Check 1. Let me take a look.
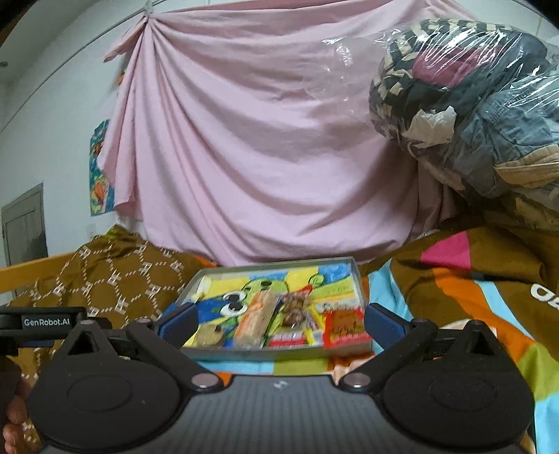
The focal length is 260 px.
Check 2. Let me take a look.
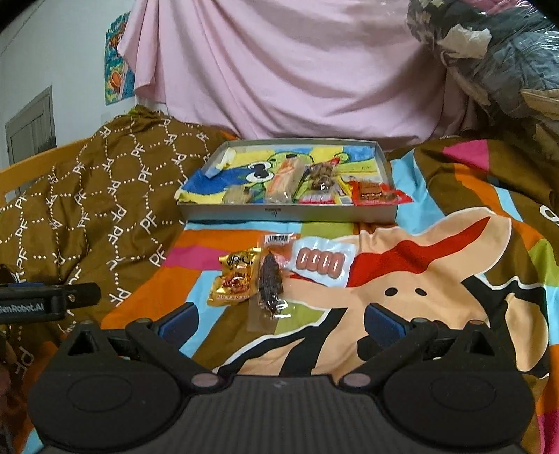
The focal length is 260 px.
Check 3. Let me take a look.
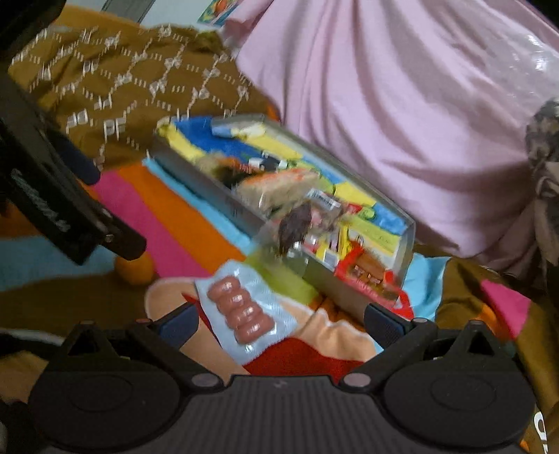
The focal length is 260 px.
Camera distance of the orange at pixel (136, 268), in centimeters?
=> The camera sees the orange at pixel (136, 268) at a depth of 18.5 centimetres.
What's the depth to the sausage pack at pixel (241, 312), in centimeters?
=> Along the camera's viewing axis, the sausage pack at pixel (241, 312) is 21.1 centimetres out.
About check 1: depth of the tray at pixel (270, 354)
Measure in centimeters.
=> Looking through the camera, the tray at pixel (270, 354) is about 33.9 centimetres away.
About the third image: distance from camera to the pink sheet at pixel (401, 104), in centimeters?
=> The pink sheet at pixel (401, 104) sits 43.7 centimetres from the camera.
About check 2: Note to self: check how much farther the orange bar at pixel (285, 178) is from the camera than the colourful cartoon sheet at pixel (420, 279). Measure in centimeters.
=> With the colourful cartoon sheet at pixel (420, 279) set to zero depth, the orange bar at pixel (285, 178) sits at 12.1 centimetres.
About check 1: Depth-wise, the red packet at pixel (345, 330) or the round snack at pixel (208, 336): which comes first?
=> Between the red packet at pixel (345, 330) and the round snack at pixel (208, 336), the one closer to the camera is the red packet.
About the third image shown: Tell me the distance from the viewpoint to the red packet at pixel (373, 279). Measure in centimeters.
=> The distance from the camera to the red packet at pixel (373, 279) is 24.5 centimetres.
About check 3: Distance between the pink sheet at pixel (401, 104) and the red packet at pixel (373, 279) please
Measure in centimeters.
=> As the crow flies, the pink sheet at pixel (401, 104) to the red packet at pixel (373, 279) is 40.4 centimetres.
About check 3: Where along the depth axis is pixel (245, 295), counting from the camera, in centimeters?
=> The camera is separated from pixel (245, 295) by 22.2 centimetres.
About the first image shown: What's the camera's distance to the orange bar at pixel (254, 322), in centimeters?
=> Seen from the camera, the orange bar at pixel (254, 322) lies at a depth of 36.7 centimetres.
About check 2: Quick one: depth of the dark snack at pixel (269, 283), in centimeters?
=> Relative to the camera, the dark snack at pixel (269, 283) sits at a depth of 29.5 centimetres.
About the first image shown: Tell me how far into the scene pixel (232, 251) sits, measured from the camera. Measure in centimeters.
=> From the lens, pixel (232, 251) is about 64.7 centimetres away.
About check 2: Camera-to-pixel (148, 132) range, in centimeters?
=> The camera is separated from pixel (148, 132) by 48.8 centimetres.
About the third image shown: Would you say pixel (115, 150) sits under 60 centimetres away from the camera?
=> Yes.
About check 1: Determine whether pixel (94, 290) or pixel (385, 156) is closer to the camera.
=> Comparing pixel (94, 290) with pixel (385, 156), the nearer to the camera is pixel (94, 290).
